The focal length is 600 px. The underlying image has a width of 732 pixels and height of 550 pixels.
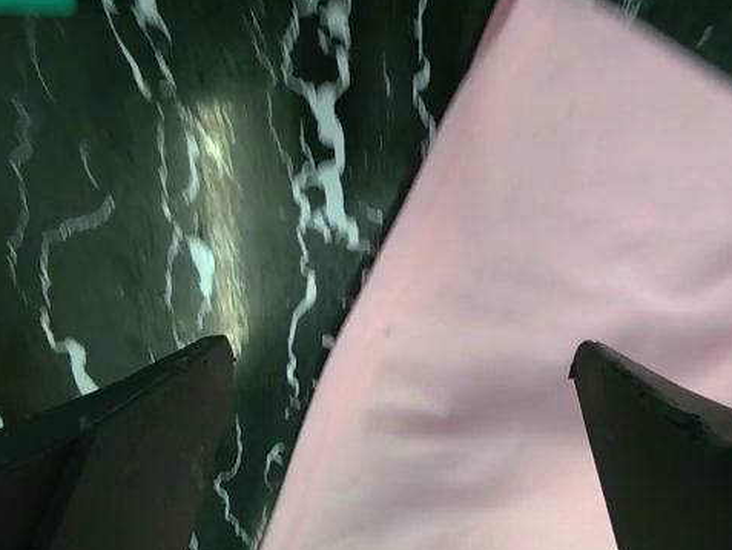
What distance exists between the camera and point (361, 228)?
0.794 ft

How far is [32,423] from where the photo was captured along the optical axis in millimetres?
87

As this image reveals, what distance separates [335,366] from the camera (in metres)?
0.266

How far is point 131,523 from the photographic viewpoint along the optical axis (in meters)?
0.093

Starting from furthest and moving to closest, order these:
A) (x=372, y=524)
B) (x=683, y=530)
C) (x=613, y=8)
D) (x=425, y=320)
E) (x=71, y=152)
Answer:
(x=372, y=524)
(x=425, y=320)
(x=71, y=152)
(x=613, y=8)
(x=683, y=530)

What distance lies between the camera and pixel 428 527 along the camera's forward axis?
0.297 m

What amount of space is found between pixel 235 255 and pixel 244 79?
2.73 inches

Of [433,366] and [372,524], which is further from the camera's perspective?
[372,524]

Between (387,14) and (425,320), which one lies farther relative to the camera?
(425,320)

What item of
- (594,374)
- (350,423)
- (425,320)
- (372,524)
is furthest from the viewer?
(372,524)

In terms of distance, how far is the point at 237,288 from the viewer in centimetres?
25.2

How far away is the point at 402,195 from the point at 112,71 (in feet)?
0.372

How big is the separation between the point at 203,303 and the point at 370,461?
111 mm

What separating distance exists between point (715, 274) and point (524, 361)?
0.303 ft

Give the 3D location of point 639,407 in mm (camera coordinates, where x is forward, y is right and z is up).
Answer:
(112, 53, -26)

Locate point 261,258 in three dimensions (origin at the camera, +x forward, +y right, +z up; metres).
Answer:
(0.247, -0.042, 0.007)

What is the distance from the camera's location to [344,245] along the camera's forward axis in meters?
0.245

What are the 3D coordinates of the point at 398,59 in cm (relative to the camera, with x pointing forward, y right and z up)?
(21.5, 1.2, 7.8)

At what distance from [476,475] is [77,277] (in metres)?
0.199

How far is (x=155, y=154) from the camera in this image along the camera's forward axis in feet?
0.752

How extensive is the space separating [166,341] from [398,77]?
0.480 ft

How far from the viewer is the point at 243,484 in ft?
0.970

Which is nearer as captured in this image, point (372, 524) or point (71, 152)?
point (71, 152)
